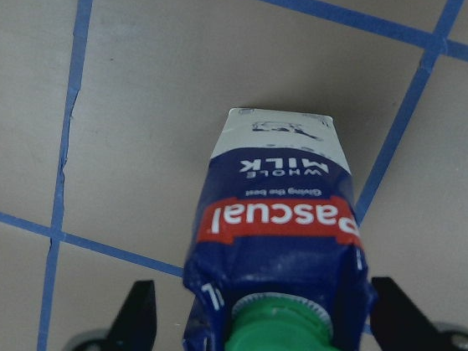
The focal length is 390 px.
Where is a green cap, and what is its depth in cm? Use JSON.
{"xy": [272, 321], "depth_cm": 11.2}
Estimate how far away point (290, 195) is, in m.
0.137
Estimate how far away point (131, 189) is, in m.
0.323
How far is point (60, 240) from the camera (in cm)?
35.1
